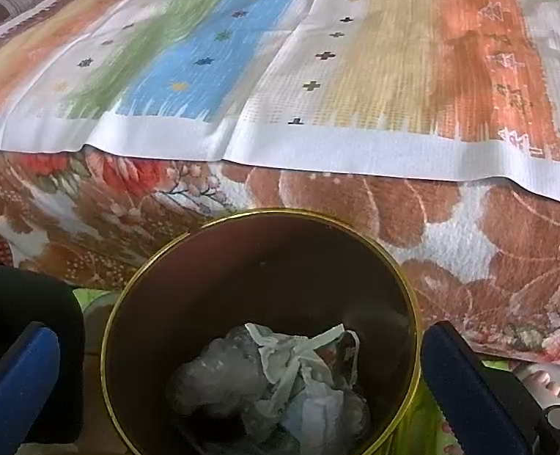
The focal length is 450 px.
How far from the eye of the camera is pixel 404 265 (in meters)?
0.37

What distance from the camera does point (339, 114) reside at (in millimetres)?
375

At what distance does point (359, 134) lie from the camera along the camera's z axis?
1.173 feet

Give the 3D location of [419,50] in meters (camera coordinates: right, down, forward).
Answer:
(0.151, -0.184, 0.435)

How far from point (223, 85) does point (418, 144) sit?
21.4 centimetres

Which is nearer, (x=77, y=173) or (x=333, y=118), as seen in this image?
(x=333, y=118)

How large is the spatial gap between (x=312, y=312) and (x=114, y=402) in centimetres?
24.1

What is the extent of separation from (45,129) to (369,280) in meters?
0.40

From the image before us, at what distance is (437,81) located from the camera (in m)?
0.39

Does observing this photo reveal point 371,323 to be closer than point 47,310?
No

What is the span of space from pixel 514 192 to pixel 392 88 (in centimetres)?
15.0

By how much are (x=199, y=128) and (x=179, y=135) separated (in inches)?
0.81

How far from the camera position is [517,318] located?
0.36 m

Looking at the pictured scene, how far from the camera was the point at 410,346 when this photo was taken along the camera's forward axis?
0.989ft

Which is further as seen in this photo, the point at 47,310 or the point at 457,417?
the point at 47,310

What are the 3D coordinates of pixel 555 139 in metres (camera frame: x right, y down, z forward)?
(0.237, -0.070, 0.328)

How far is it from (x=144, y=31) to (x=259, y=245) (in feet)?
1.23

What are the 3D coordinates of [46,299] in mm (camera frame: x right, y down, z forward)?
(-220, 71, 385)

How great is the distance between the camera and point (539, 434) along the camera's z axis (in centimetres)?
7.0

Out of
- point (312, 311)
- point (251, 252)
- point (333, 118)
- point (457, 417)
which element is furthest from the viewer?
point (312, 311)

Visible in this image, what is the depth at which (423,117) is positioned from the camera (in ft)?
1.17

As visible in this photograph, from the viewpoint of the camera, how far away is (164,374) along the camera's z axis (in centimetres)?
41.0

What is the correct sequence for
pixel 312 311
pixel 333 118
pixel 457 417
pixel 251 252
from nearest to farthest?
pixel 457 417 → pixel 333 118 → pixel 251 252 → pixel 312 311
